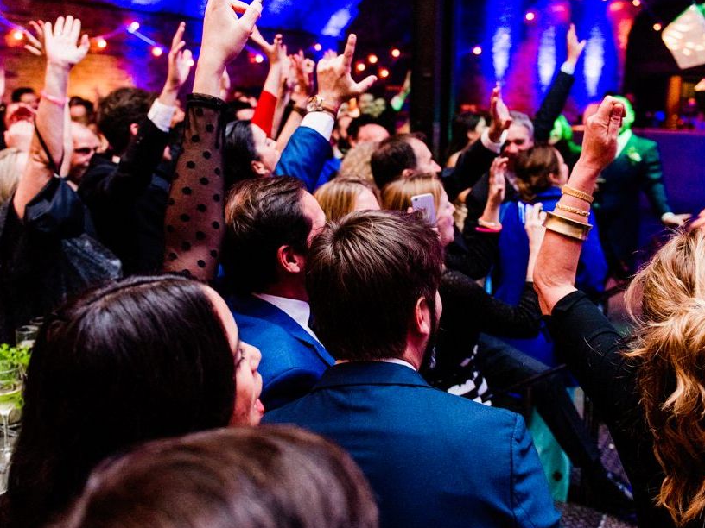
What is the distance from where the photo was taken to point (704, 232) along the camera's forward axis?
1491 mm

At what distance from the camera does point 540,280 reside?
157 centimetres

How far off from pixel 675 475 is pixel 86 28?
399 inches

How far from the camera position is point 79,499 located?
1.74 ft

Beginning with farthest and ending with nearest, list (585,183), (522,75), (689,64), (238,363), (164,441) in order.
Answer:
(522,75) > (689,64) > (585,183) > (238,363) > (164,441)

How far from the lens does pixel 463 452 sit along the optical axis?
1.17m

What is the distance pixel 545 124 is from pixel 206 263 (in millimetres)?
3037

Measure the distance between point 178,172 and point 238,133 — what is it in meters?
1.24

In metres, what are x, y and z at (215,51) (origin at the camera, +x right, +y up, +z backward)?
(-0.29, 0.46, -1.59)

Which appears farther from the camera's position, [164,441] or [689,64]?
[689,64]

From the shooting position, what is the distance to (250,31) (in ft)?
5.40

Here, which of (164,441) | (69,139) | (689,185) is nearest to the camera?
(164,441)

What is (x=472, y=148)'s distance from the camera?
394cm

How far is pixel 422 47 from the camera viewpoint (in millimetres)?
4137

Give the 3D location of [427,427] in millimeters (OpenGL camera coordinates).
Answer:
(115, -254, -1190)

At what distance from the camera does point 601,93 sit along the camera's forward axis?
13846 mm

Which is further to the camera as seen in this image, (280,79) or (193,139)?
(280,79)

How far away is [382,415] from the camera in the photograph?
122 centimetres

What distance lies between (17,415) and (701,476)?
1.68 meters

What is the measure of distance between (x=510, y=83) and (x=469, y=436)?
45.4 ft

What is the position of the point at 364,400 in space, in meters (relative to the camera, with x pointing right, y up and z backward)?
(0.02, -0.22, -1.25)

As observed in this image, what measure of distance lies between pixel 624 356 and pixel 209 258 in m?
0.83

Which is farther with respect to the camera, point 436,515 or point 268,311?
point 268,311
